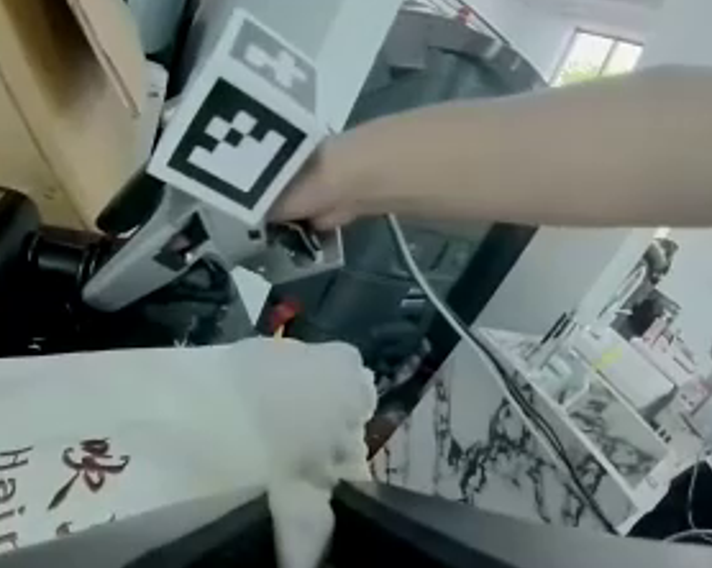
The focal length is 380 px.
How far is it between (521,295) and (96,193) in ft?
3.700

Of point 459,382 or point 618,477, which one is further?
point 459,382

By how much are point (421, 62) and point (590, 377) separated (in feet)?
2.594

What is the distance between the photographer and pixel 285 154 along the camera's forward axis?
18.5cm

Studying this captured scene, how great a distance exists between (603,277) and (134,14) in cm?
152.2

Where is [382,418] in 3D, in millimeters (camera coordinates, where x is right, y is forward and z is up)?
(89, 1166, -418)

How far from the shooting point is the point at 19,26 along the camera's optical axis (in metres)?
0.206

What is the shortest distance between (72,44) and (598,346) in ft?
3.636

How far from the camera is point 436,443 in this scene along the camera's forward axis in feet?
2.721

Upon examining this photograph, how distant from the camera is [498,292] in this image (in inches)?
48.09

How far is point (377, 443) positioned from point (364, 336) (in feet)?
1.155

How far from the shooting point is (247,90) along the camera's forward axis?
158mm

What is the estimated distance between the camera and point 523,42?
5.081 meters

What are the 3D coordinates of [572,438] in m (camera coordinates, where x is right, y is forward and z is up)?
(0.379, 0.605, -0.262)

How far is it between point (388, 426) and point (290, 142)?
1116 mm

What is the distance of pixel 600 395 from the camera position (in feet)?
3.088

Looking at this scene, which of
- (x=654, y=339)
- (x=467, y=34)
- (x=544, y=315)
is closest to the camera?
(x=467, y=34)

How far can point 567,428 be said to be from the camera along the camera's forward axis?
2.026ft

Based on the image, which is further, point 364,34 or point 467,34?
point 467,34

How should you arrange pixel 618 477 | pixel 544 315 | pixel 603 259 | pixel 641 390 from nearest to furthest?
1. pixel 618 477
2. pixel 603 259
3. pixel 544 315
4. pixel 641 390

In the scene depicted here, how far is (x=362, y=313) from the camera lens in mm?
980

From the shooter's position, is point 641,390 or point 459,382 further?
point 641,390

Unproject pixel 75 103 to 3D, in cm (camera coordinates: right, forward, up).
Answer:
(-27.6, 31.0, 18.7)
